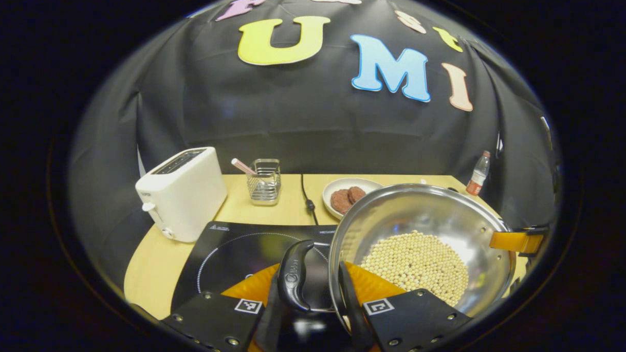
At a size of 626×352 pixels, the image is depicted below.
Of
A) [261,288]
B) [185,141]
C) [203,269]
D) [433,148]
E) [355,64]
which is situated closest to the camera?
[261,288]

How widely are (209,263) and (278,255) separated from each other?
0.407ft

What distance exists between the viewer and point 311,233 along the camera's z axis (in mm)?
274

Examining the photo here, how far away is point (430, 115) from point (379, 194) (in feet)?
2.159

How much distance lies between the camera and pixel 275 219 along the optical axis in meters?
0.401

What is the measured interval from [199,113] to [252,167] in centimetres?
35.2

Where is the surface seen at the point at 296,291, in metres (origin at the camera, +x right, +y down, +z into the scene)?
(-0.012, 0.089, 0.085)

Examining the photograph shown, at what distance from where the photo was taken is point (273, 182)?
0.446m

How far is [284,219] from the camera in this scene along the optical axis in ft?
1.311

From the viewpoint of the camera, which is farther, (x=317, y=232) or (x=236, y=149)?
(x=236, y=149)

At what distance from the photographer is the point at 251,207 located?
438 millimetres

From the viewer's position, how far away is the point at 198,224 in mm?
293

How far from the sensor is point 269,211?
0.427 meters

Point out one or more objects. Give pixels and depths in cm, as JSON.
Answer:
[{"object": "induction cooktop", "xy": [233, 251], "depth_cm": 22.7}]

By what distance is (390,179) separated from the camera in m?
0.611

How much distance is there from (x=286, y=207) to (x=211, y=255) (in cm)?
25.9

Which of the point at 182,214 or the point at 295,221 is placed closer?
the point at 182,214

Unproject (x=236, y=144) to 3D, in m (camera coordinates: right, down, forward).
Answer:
(-0.293, -0.138, 0.571)
